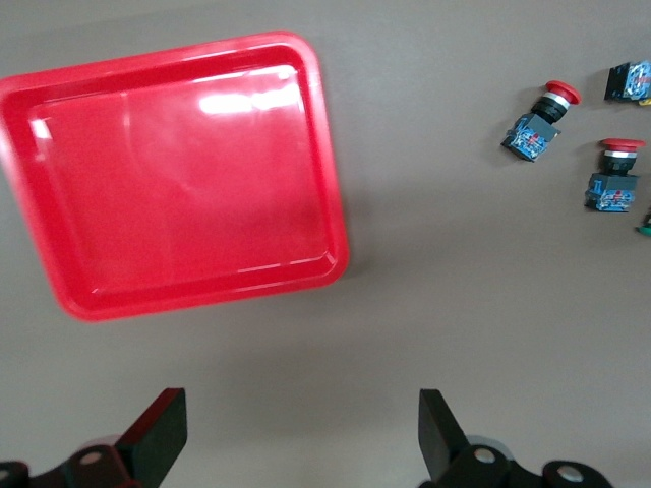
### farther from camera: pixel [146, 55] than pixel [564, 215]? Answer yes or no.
no

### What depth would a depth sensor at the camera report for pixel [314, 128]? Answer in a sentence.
The distance between the lens and pixel [314, 128] is 399 millimeters.

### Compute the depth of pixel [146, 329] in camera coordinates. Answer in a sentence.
The distance between the camera and pixel [146, 329] comes out to 480 millimeters.

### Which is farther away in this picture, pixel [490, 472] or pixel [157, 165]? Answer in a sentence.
In this photo, of pixel [490, 472] and pixel [157, 165], the more distant one is pixel [157, 165].

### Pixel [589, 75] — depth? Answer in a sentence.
Pixel [589, 75] appears at a camera distance of 420 millimeters.

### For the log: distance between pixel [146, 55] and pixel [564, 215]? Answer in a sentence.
Going straight from pixel [146, 55] to pixel [564, 215] covers 479 millimeters.

